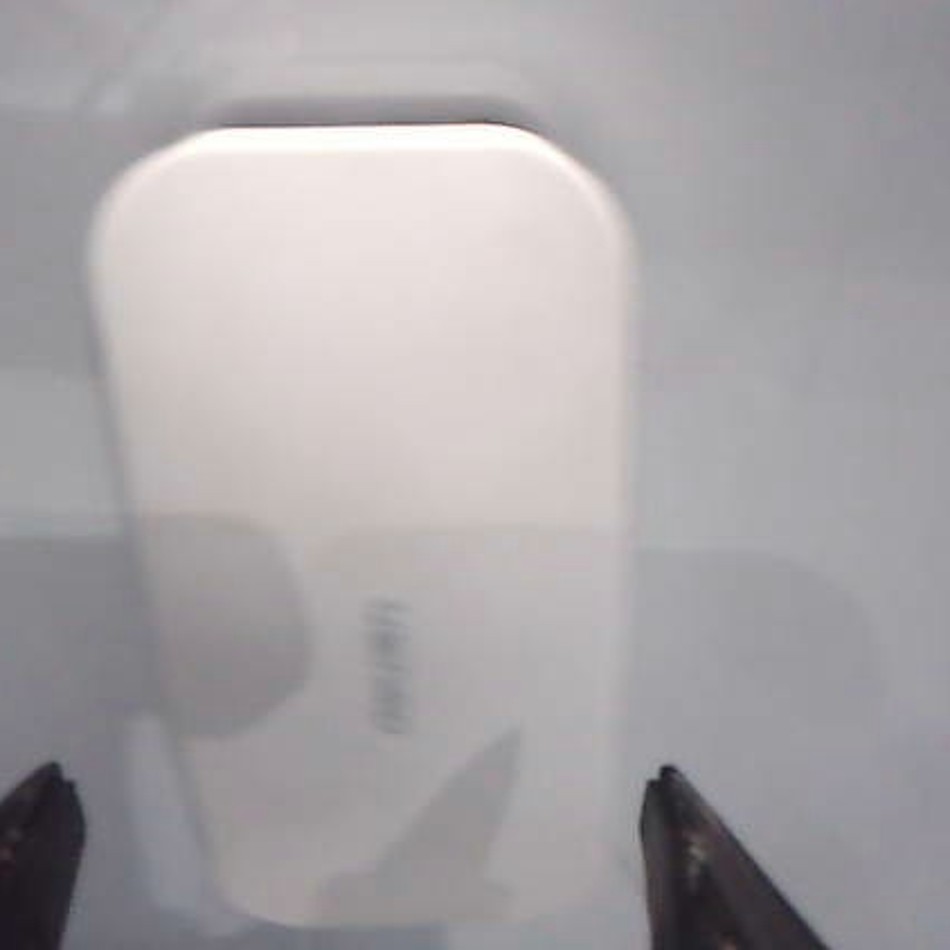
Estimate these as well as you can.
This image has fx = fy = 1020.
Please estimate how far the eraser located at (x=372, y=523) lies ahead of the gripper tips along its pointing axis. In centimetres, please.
4.2 cm
